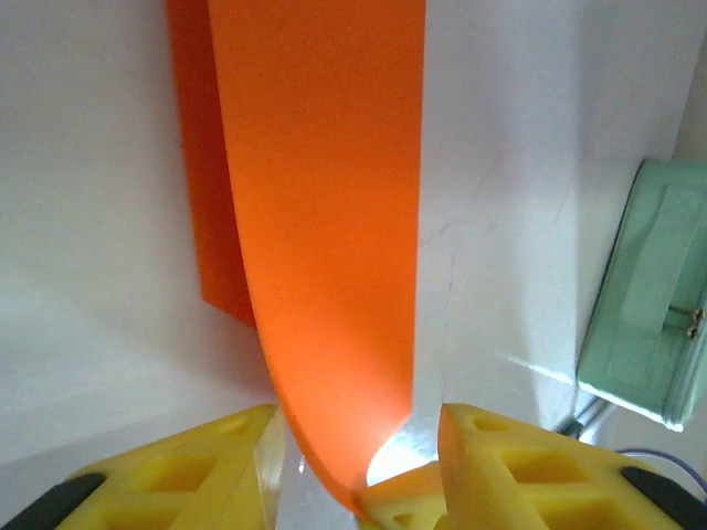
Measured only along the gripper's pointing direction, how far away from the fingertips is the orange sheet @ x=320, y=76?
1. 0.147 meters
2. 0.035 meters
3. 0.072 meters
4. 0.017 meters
3

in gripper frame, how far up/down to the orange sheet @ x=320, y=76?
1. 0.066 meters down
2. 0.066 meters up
2

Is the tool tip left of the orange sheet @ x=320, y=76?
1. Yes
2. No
2

